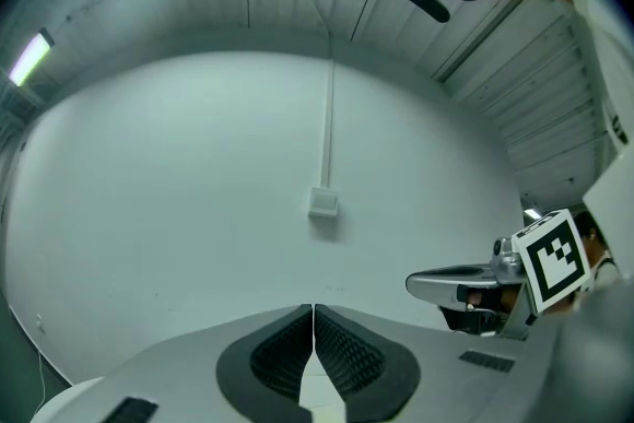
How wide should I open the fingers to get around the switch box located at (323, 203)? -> ~9.1cm
